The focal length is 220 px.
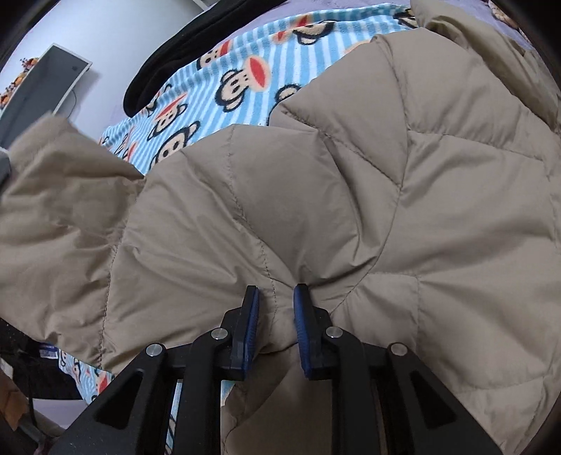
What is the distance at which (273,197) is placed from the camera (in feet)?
0.40

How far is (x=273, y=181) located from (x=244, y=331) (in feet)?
0.27

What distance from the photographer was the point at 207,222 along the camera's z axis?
0.434 feet

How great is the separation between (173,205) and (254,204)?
0.07 metres

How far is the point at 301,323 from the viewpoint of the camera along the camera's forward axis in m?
0.09

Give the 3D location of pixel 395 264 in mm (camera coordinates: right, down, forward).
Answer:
(63, 14, 100)

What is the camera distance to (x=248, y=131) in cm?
13.5

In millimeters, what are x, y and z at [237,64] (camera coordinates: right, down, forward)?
(-53, -247, 227)

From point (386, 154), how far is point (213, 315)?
0.459 ft

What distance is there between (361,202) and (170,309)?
13.9 cm

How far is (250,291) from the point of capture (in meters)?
0.11

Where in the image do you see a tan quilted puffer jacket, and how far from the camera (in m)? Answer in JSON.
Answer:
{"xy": [386, 193], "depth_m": 0.106}

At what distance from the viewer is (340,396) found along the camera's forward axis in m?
0.05

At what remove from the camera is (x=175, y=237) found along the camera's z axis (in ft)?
0.46

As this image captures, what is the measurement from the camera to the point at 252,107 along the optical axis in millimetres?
192

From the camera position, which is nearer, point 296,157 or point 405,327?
point 405,327

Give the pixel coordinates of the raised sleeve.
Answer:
[53,168]

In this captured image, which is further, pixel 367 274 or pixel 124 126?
pixel 124 126

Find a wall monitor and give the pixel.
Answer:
(46, 81)

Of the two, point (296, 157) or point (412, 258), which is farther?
point (296, 157)
